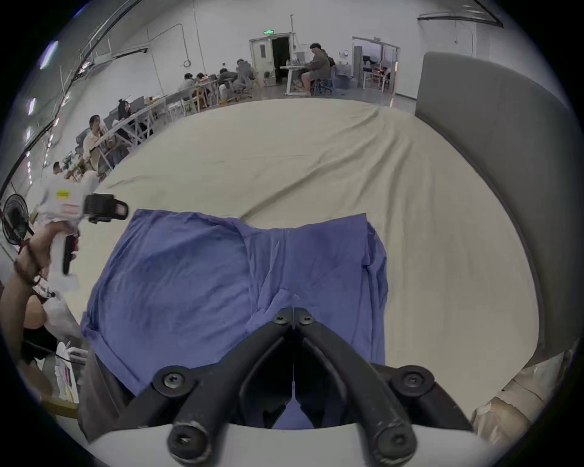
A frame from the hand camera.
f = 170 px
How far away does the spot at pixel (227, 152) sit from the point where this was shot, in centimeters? about 47.2 cm
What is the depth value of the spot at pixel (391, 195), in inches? about 12.2 in
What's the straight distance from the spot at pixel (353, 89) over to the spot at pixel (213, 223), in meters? about 6.350 m
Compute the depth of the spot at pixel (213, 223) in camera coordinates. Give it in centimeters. about 29.2 cm
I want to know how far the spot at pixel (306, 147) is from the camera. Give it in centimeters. about 44.3 cm
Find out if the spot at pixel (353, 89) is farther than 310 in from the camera nope
